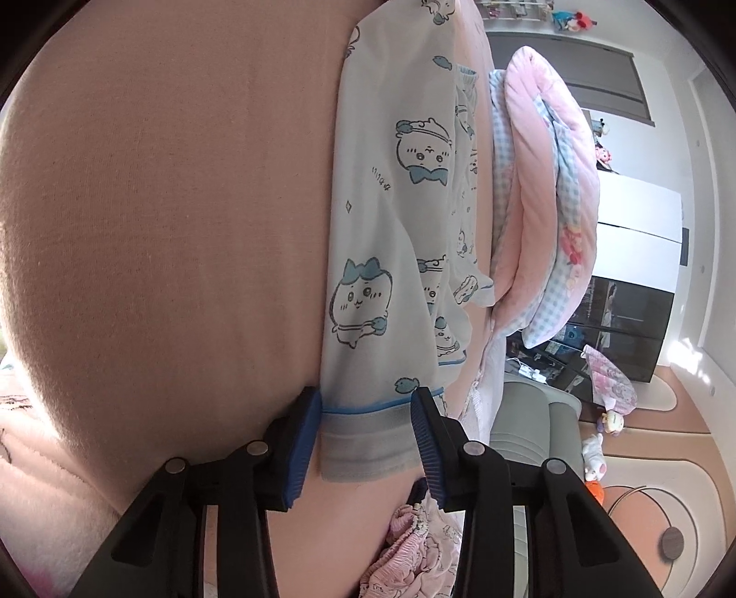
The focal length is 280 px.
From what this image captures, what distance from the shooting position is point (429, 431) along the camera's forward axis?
0.085m

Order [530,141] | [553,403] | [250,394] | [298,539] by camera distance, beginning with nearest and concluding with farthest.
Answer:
[250,394], [298,539], [530,141], [553,403]

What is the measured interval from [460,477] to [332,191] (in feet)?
0.327

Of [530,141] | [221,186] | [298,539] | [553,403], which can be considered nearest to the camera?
[221,186]

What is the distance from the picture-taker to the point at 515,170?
2.131 ft

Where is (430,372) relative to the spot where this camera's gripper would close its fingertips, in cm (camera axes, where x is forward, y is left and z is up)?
(1.5, -3.1, 0.9)

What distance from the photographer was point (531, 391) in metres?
1.346

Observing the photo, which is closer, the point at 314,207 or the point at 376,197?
the point at 314,207

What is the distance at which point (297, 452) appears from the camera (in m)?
0.073

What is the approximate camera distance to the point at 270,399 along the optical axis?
0.087 meters

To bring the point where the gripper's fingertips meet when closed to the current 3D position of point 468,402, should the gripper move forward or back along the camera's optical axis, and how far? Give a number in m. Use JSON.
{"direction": "forward", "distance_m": 0.550}

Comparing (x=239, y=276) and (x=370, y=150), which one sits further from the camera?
(x=370, y=150)

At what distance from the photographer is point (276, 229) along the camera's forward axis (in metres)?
0.076

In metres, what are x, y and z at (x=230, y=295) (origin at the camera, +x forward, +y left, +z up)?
(0.066, 0.035, 0.006)

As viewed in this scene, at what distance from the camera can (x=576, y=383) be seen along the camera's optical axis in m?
1.849

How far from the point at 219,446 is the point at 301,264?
0.063 m

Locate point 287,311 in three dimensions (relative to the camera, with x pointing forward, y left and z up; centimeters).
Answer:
(8.7, 2.5, 0.3)

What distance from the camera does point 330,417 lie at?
0.375 feet

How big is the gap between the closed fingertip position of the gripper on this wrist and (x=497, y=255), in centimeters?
72.6

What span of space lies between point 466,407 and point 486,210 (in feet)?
1.569

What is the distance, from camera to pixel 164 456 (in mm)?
54

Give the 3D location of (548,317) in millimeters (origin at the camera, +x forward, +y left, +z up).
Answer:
(726, -538, 6)

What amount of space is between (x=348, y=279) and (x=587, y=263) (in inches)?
33.37

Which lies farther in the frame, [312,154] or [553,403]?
[553,403]

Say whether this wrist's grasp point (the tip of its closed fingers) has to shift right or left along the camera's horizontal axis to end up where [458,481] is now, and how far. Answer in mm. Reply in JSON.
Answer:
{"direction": "right", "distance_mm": 22}

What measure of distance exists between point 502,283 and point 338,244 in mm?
728

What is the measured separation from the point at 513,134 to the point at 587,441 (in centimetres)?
141.0
